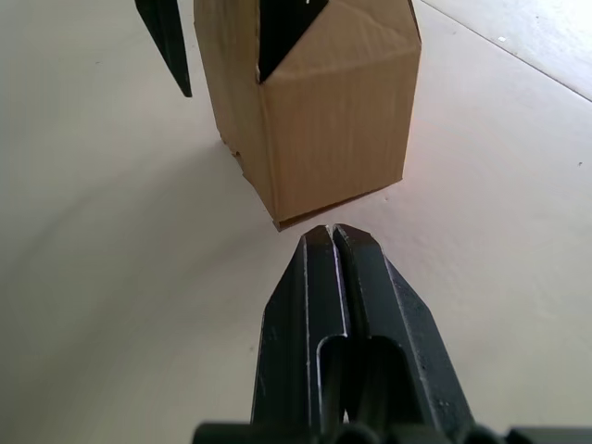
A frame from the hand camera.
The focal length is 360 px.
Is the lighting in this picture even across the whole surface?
No, the upper right is brighter while the left side is dimmer, with soft shadows.

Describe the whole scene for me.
A brown cardboard box stands on a plain, pale surface near the top of the view. Black gripper fingers, closed together, point toward it from the bottom edge. Another dark, pointed piece and a dark shape on or at the box can be seen at the top, and a thin line crosses the surface at the upper right.

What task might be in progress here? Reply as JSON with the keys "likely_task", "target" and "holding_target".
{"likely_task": "handling or approaching a cardboard box, though the exact goal is unclear", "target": "brown cardboard box", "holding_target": "not by the closed gripper in the foreground"}

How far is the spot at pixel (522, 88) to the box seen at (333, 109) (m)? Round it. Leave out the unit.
0.17

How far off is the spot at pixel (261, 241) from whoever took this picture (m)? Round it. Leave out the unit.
0.18

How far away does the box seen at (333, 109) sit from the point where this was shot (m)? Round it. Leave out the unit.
0.15

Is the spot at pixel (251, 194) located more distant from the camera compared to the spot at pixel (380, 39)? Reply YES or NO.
YES.

